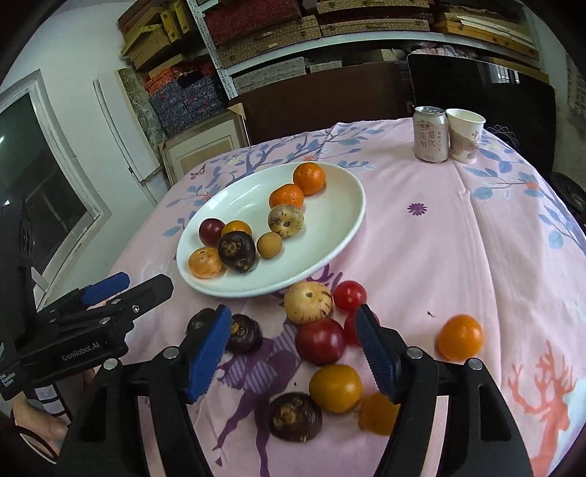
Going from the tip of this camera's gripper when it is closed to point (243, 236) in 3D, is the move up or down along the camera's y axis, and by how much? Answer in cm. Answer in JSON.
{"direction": "up", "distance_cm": 5.2}

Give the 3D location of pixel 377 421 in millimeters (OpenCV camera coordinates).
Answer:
(53, 108, 105)

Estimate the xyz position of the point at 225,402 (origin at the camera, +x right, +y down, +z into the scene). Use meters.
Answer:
(-0.062, 0.136, 0.161)

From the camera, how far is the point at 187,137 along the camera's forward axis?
3.725 feet

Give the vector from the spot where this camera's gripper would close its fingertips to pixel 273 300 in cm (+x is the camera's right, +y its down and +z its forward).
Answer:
(-2.3, 1.4, 9.5)

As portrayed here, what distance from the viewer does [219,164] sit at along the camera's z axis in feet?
1.812

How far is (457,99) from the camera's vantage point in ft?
2.080

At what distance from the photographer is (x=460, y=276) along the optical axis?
0.174 m

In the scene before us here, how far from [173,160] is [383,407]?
1.550 meters

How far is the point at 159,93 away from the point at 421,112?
1571mm

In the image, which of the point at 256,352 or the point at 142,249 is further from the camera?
the point at 142,249

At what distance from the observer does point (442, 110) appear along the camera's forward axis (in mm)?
261

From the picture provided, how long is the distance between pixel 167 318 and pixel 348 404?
236 mm

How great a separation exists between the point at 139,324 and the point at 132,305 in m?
0.196

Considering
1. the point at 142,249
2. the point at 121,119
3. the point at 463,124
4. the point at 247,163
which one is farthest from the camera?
the point at 121,119

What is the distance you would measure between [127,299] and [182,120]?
1528mm

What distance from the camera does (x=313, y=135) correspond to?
49.3cm

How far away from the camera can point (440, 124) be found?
0.260 metres

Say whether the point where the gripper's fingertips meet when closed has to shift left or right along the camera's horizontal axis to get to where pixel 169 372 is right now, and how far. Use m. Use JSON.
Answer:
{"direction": "left", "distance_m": 0.044}

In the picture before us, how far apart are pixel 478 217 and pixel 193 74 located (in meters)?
1.693

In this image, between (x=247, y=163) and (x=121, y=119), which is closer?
(x=247, y=163)

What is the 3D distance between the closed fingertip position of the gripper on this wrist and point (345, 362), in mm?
75

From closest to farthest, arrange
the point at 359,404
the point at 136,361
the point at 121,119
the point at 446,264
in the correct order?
the point at 359,404
the point at 446,264
the point at 136,361
the point at 121,119

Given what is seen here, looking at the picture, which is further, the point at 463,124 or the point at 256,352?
the point at 463,124

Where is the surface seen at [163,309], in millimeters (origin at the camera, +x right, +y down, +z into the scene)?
(-174, 79, 258)

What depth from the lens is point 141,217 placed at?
118.0 cm

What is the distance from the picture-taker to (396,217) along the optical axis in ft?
0.835
